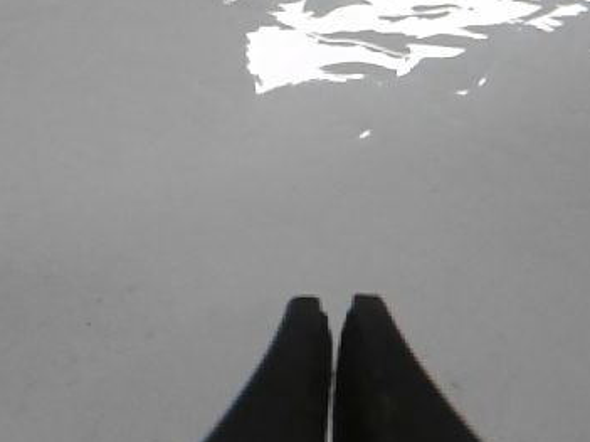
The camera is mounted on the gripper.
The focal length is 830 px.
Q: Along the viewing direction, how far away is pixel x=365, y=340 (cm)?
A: 9.9 cm.
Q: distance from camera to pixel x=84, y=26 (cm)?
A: 20.3 cm.
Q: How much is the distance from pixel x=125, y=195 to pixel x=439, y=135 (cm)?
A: 7.5 cm.
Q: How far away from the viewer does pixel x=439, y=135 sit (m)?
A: 0.193 m.
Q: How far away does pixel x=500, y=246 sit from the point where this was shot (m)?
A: 0.187 m.
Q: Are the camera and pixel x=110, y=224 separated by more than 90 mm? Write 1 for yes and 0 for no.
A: 1
